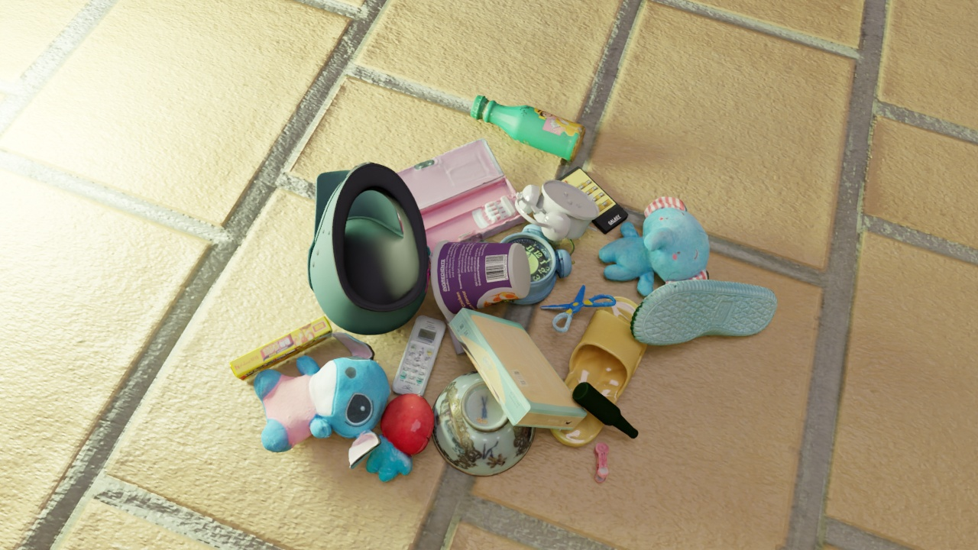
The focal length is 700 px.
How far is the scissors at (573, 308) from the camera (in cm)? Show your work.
Edge pixels: (552, 327), (611, 296)
Real size parallel to the image plane: about 10.8 cm
Size in pixels = sqrt((611 - 552)^2 + (327 - 296)^2) = 67 px
Distance from the camera = focal length * real size / size in pixels = 700 * 10.8 / 67 = 112.8 cm
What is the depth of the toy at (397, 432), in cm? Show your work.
Edge pixels: (420, 396), (381, 480)
Real size parallel to the image plane: about 13.5 cm
Size in pixels = sqrt((420 - 381)^2 + (480 - 396)^2) = 93 px
Distance from the camera = focal length * real size / size in pixels = 700 * 13.5 / 93 = 101.6 cm
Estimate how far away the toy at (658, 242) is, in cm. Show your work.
Edge pixels: (598, 251), (709, 251)
Real size parallel to the image plane: about 18.4 cm
Size in pixels = 709 - 598 = 111 px
Distance from the camera = focal length * real size / size in pixels = 700 * 18.4 / 111 = 116.0 cm
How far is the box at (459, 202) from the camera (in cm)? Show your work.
Edge pixels: (424, 227), (515, 190)
Real size parallel to the image plane: about 17.0 cm
Size in pixels = sqrt((515 - 424)^2 + (227 - 190)^2) = 98 px
Distance from the camera = focal length * real size / size in pixels = 700 * 17.0 / 98 = 121.4 cm
